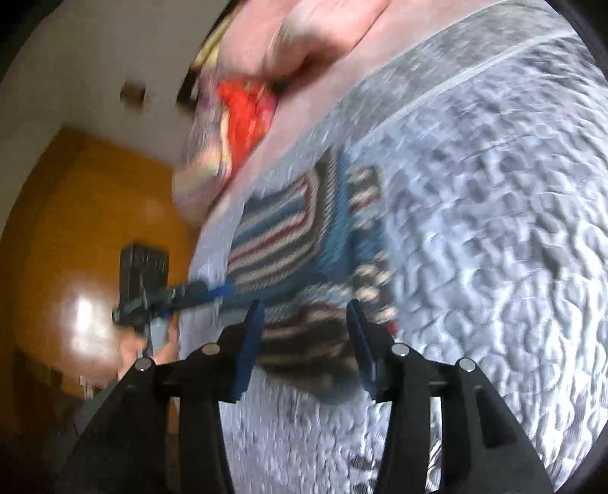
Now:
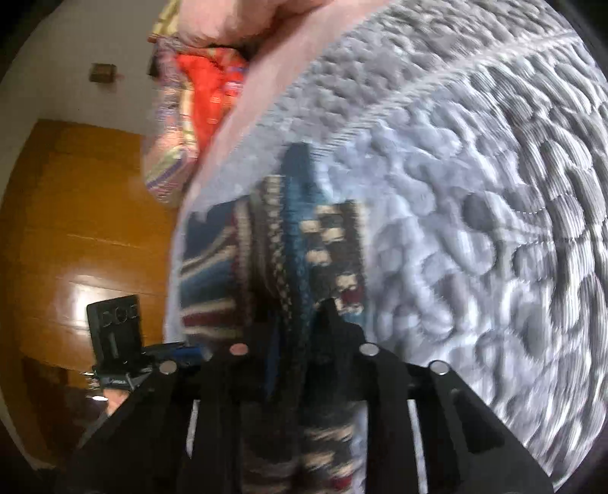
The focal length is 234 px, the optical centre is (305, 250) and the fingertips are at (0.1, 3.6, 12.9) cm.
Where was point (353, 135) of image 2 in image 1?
[369, 139]
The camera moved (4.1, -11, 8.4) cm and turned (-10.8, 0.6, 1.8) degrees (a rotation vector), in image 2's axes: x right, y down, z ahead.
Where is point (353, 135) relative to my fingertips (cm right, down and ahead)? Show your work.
Match in image 1: (369, 139)
Lens distortion: too large to triangulate
Depth by eye ~ 16.7 cm
Right of the camera ~ 3.8 cm
Down from the camera ~ -9.2 cm
Offset = (right, down, depth) - fingertips = (3.8, -9.2, 16.7) - (0.1, 3.6, 12.9) = (3.7, -12.8, 3.8) cm
Would the fingertips close on that exact spot? no
